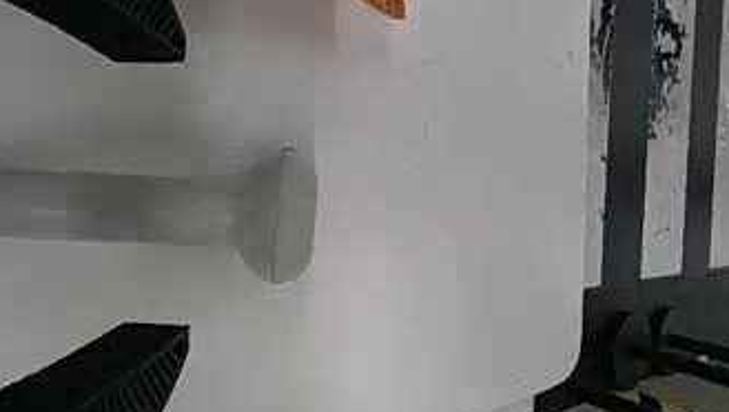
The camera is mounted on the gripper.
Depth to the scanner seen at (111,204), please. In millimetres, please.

That's 236 millimetres.

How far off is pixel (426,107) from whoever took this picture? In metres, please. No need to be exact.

About 0.36 metres.

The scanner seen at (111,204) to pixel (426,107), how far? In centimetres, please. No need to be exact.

Just about 22 centimetres.

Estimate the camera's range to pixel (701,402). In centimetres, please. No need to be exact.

Close to 192 centimetres.

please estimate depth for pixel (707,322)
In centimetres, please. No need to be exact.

It's roughly 255 centimetres from the lens.

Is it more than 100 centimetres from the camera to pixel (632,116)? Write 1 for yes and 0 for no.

1

